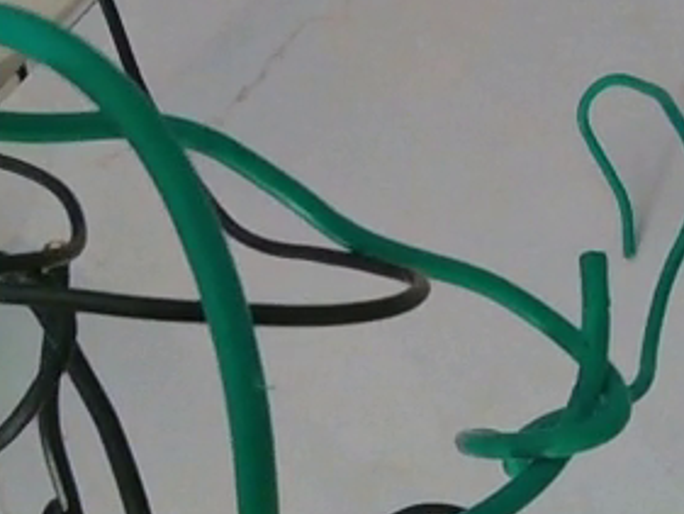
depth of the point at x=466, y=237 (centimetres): 29.5
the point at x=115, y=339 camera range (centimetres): 38.3
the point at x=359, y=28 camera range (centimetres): 39.0
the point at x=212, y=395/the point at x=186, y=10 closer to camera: point at x=212, y=395
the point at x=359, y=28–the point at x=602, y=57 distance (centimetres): 12.2
